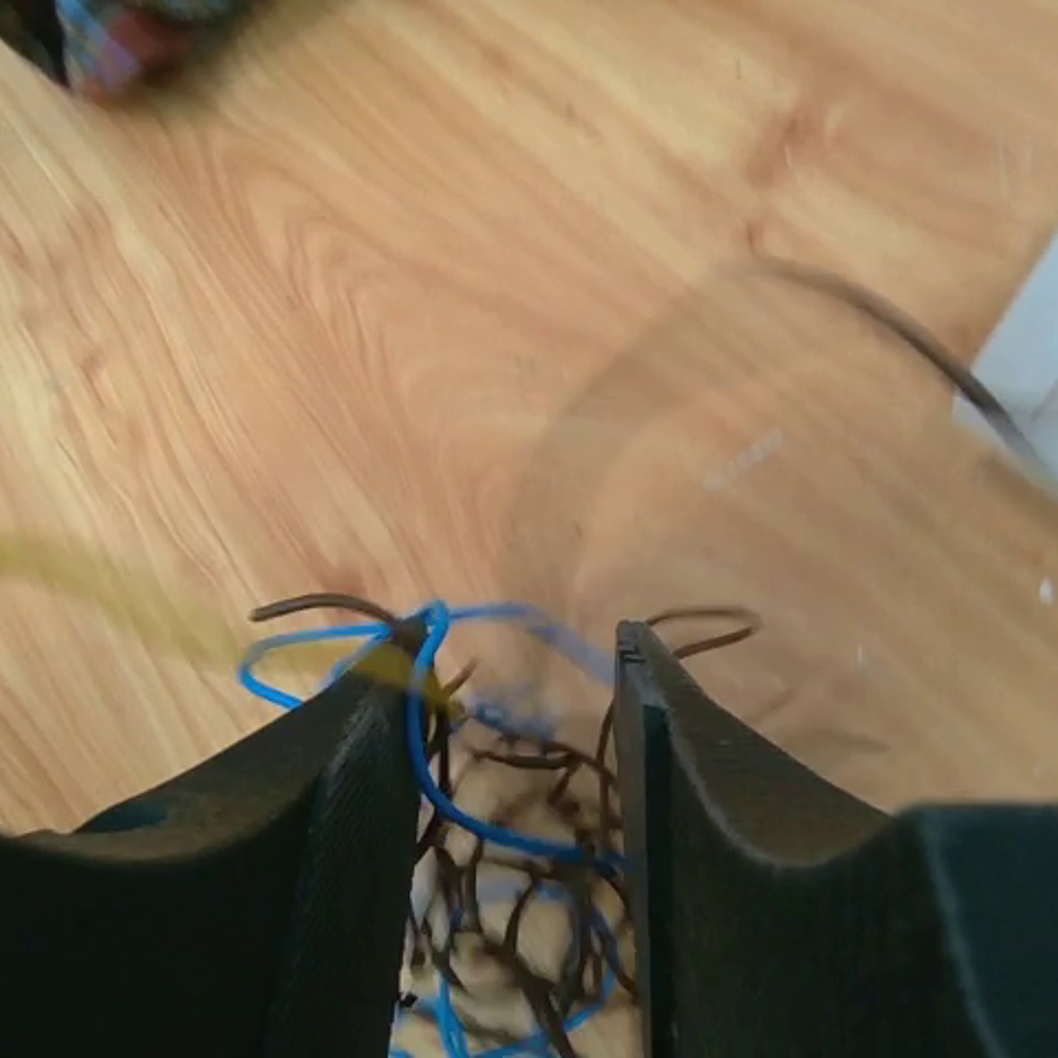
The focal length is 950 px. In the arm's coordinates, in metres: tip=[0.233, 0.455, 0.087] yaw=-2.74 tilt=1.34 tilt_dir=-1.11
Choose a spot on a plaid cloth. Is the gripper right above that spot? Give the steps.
Plaid cloth: at (95, 42)
Going straight down, the gripper lands at: (619, 745)
Gap right in the image ~ -0.161 m
Gap up in the image ~ 0.231 m
Image right, in the arm's axes = (cos(yaw), sin(yaw)) = (cos(-2.74), sin(-2.74)) = (-0.920, -0.391)
Image up, in the arm's axes = (-sin(yaw), cos(yaw)) = (0.391, -0.920)
Move = gap right * image right + gap up * image up = -0.161 * (-0.920, -0.391) + 0.231 * (0.391, -0.920) = (0.238, -0.150) m
Target = tip + move = (0.233, 0.455) + (0.238, -0.150) = (0.471, 0.305) m
Distance to move = sqrt(0.238**2 + (-0.150)**2) = 0.281 m
Lined up (within 0.02 m)? 0.281 >= 0.02, so no
